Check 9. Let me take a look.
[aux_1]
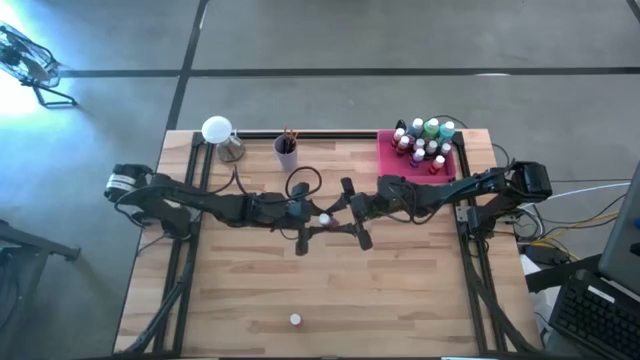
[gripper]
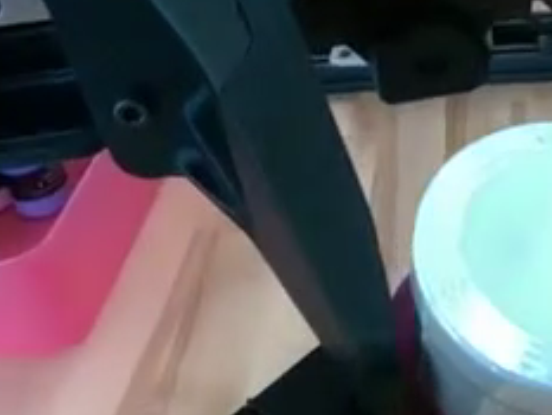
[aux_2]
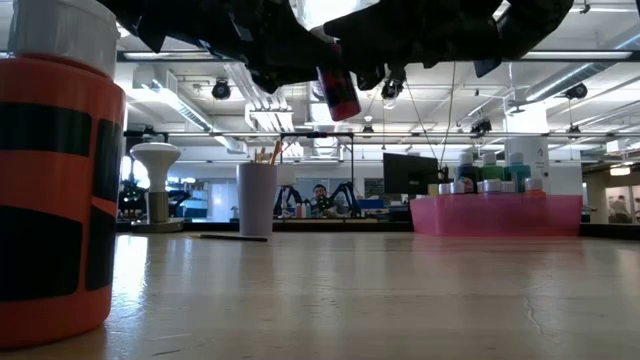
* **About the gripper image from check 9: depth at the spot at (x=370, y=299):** 7.3 centimeters.
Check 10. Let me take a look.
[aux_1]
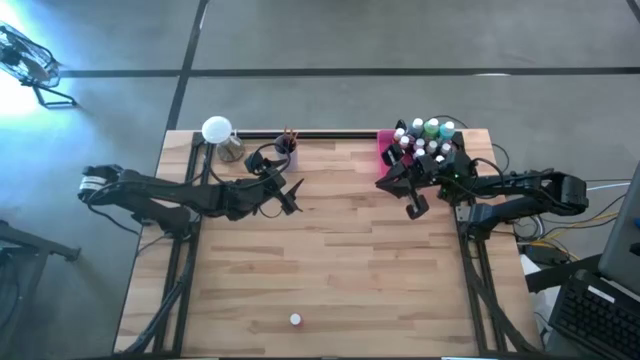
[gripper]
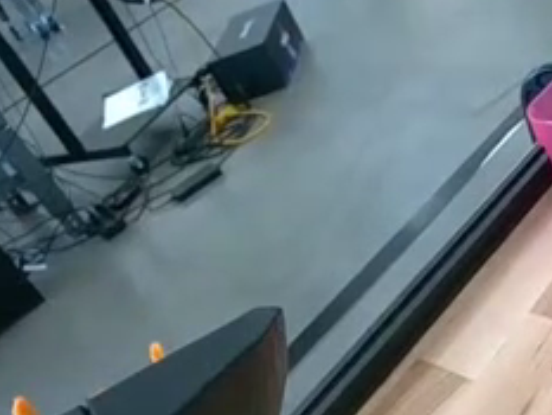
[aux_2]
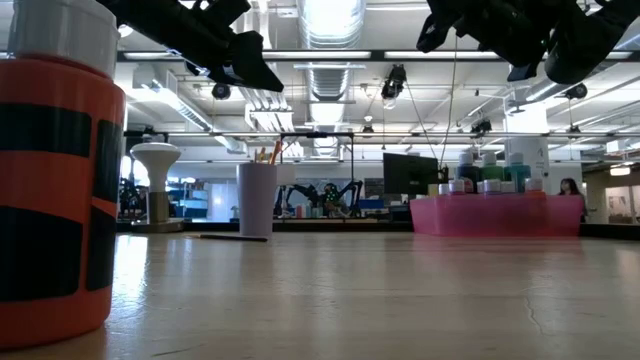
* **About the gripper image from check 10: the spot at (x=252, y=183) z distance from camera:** 270.0 centimeters.
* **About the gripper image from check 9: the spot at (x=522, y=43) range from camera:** 53.3 centimeters.
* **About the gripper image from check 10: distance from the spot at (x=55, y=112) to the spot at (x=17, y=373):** 116.6 centimeters.
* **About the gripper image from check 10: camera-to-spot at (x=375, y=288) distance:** 192.5 centimeters.
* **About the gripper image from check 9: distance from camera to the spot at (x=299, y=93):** 8.5 centimeters.
